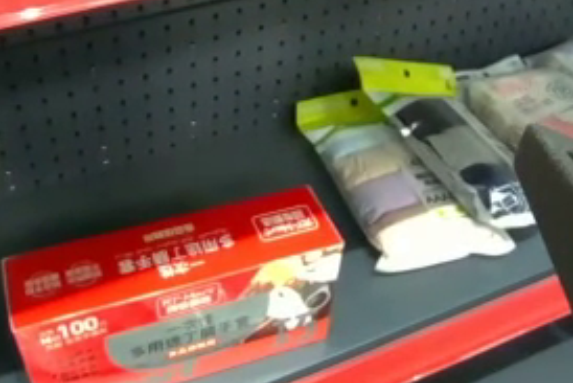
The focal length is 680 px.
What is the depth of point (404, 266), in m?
0.625
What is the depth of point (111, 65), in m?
0.666
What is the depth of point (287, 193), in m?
0.540
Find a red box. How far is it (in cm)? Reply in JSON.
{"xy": [159, 302], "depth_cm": 47.2}
